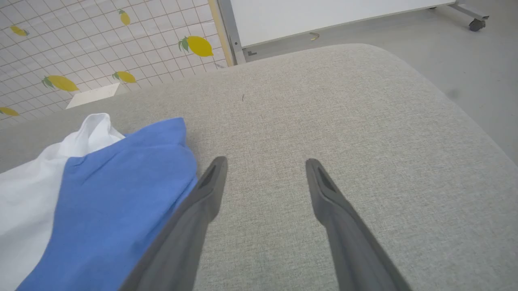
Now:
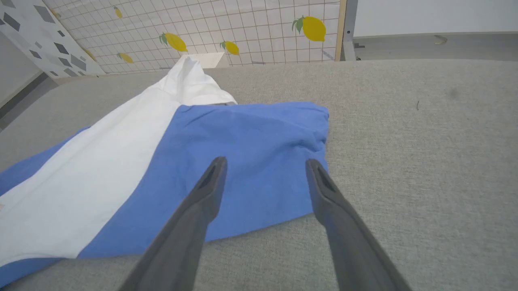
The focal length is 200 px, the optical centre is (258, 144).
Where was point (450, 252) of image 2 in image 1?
[250, 202]
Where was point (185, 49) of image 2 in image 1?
[76, 88]
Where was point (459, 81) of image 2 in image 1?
[276, 72]
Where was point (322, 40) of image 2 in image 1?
[211, 55]
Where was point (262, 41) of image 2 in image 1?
[155, 65]
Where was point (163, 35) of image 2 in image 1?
[46, 79]
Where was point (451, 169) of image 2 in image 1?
[257, 141]
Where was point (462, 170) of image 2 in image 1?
[265, 139]
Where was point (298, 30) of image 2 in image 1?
[186, 49]
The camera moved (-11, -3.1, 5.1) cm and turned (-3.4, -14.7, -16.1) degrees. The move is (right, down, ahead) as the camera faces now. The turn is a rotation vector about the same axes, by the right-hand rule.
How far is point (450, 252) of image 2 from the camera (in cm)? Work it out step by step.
In image 1: (250, 202)
Lens distortion: too large to triangulate
Depth: about 13.5 cm
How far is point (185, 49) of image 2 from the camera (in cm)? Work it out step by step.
In image 1: (76, 88)
Lens distortion: too large to triangulate
Depth: about 89.7 cm
